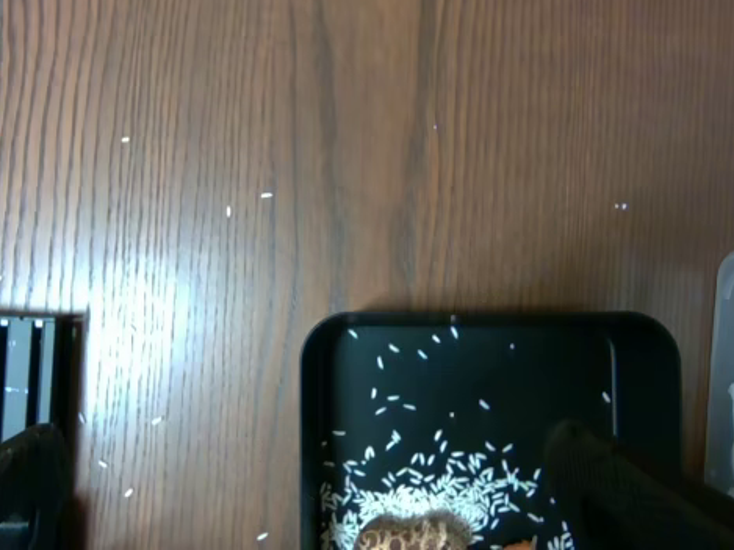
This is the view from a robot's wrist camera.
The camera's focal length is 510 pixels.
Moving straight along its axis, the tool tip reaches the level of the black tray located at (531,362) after 16 centimeters.
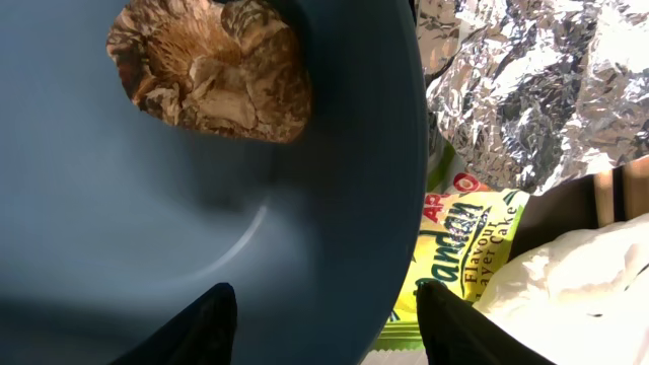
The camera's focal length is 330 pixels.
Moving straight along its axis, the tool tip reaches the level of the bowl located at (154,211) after 4 centimeters.
